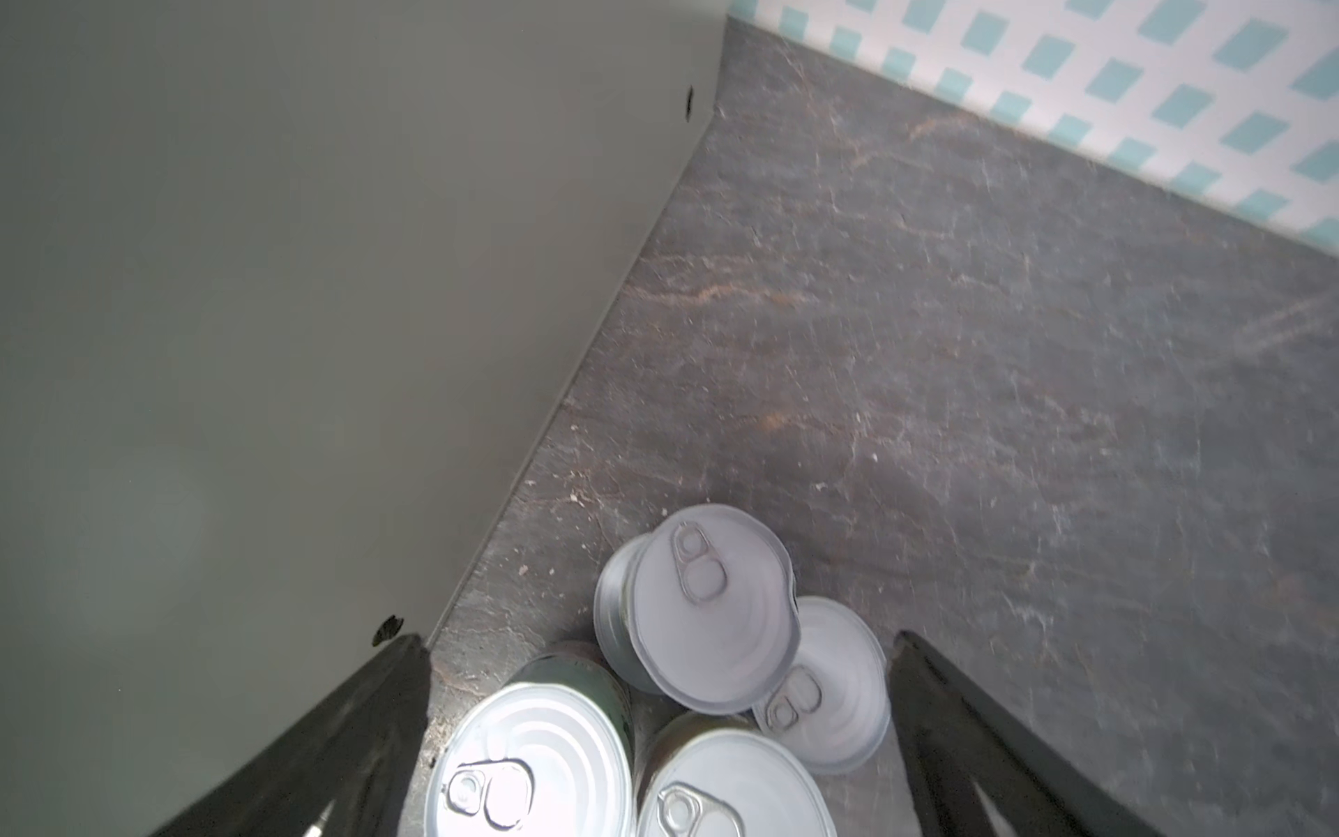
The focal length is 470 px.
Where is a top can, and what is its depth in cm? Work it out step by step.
Pixel: (713, 620)
Edge pixels: (627, 619), (794, 600)
Size in pixels = √((794 − 627)² + (619 − 600)²) = 168 px
Physical size ≈ 7.1 cm
Distance from the camera = focal length × physical size / size in pixels = 470 × 7.1 / 168 = 19.9 cm
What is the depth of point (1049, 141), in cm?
45.1
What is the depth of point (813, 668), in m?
0.244
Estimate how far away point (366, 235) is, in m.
0.134
